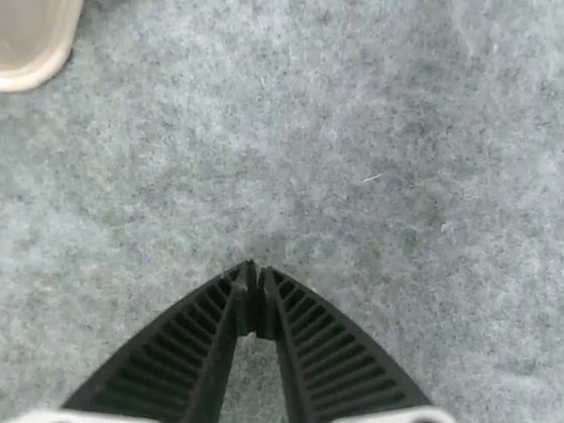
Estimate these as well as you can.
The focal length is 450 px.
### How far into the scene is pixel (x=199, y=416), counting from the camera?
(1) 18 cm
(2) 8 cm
2

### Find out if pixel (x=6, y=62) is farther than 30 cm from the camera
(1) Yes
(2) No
2

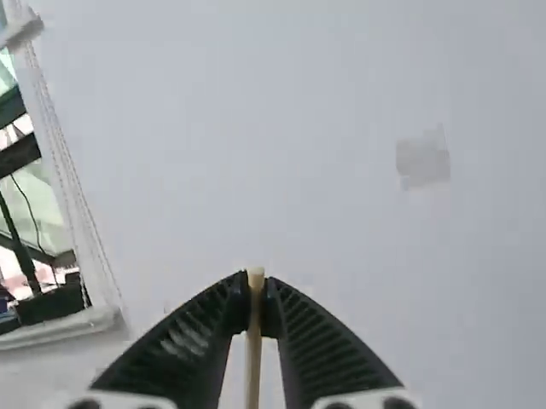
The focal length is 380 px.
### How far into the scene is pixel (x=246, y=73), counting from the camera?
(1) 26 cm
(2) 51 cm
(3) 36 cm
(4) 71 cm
2

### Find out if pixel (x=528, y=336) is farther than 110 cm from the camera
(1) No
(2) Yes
1

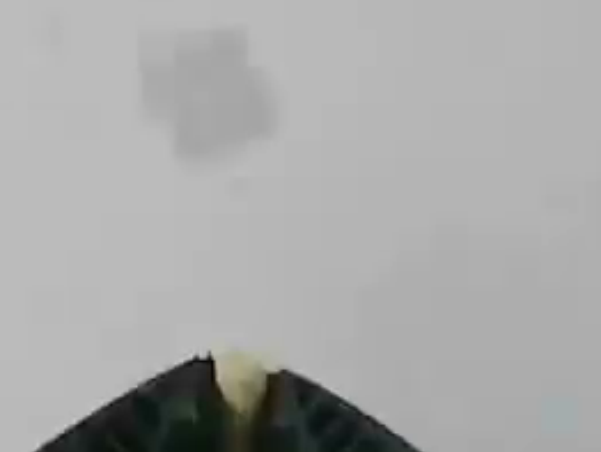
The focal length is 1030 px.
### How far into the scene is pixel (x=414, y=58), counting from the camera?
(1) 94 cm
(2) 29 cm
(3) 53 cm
3

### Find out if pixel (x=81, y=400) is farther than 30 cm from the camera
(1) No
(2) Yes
2

